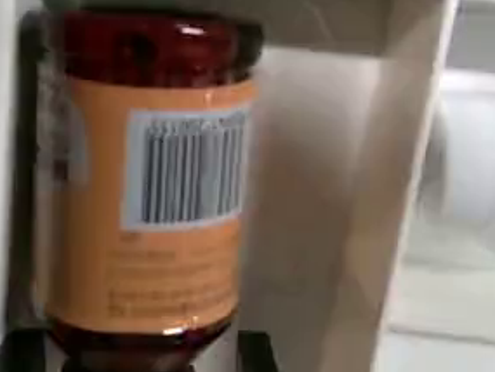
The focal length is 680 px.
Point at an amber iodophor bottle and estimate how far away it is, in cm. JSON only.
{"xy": [146, 91], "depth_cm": 11.1}
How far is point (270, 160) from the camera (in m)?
0.157
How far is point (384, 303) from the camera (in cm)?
13.6
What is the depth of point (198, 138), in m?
0.116
